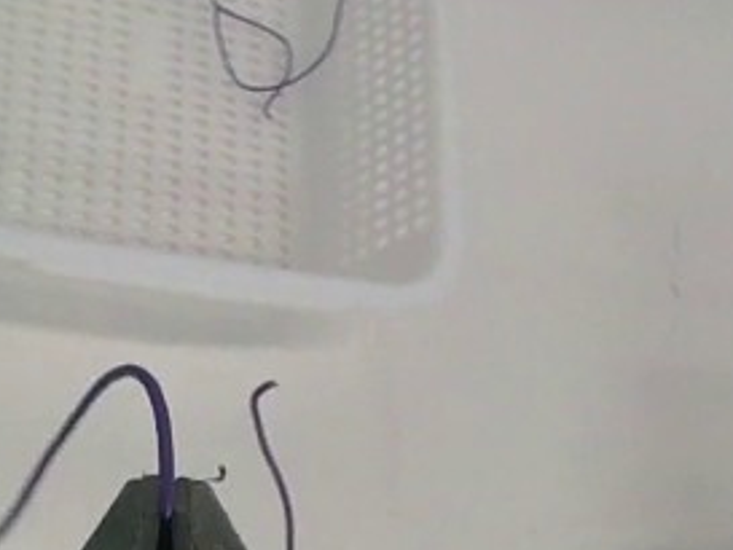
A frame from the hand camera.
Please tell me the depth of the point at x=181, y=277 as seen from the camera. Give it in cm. 44.0
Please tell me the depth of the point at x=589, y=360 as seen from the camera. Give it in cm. 66.6
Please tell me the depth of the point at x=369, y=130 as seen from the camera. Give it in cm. 58.0
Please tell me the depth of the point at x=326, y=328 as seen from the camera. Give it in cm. 58.8
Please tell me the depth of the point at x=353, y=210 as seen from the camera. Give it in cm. 57.3
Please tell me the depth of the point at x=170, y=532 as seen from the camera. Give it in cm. 11.6
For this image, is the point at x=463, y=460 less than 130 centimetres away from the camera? Yes.
